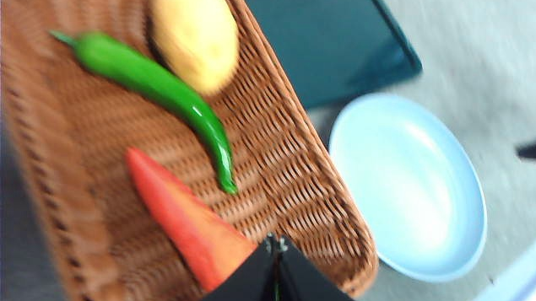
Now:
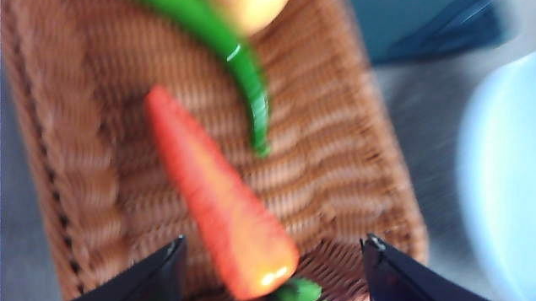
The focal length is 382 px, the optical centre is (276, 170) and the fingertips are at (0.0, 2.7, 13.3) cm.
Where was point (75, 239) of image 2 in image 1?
[85, 276]
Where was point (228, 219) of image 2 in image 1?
[210, 244]
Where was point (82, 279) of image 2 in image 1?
out of view
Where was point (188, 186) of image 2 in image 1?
[172, 223]
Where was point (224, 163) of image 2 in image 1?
[199, 201]
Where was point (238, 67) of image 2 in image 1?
[201, 123]
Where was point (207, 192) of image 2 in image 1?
[189, 226]
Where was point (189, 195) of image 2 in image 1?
[172, 231]
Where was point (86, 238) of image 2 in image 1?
[94, 276]
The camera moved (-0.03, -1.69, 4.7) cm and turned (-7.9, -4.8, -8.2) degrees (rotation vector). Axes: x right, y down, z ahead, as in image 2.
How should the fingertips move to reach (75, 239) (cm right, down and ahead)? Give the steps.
Match in image 1: (85, 276)
Lens distortion: small
Without the rotation = (85, 276) rotated by (7.9, 4.8, 8.2) degrees = (119, 194)
Disparity in y = 194 − 239 = -45 px
Pixels from centre = 194 − 170 = 24 px
Depth = (focal length × move down − pixels from centre × move ahead) / disparity = (382 × (-1.69) − 24 × 4.7) / (-45) = (-645.58 − 112.8) / (-45) = -758.38 / (-45) = 16.9 cm
Right of the camera = (x − centre x) × depth / focal length = (75 − 276) × 16.9 / 382 = -8.9 cm
Down from the camera = (y − centre y) × depth / focal length = (239 − 170) × 16.9 / 382 = 3.1 cm
Offset = (right, down, depth) − fingertips = (-8.9, 3.1, 16.9) − (0.0, 2.7, 13.3) = (-8.9, 0.4, 3.6) cm
Between the fingers? no
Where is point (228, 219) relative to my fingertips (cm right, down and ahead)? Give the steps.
Match in image 1: (210, 244)
Lens distortion: small
Without the rotation = (210, 244) rotated by (7.9, 4.8, 8.2) degrees = (237, 182)
Disparity in y = 182 − 219 = -37 px
Pixels from centre = 182 − 170 = 12 px
Depth = (focal length × move down − pixels from centre × move ahead) / disparity = (382 × (-1.69) − 12 × 4.7) / (-37) = (-645.58 − 56.4) / (-37) = -701.98 / (-37) = 19.0 cm
Right of the camera = (x − centre x) × depth / focal length = (228 − 276) × 19.0 / 382 = -2.4 cm
Down from the camera = (y − centre y) × depth / focal length = (219 − 170) × 19.0 / 382 = 2.4 cm
Offset = (right, down, depth) − fingertips = (-2.4, 2.4, 19.0) − (0.0, 2.7, 13.3) = (-2.4, -0.3, 5.7) cm
Between the fingers? no
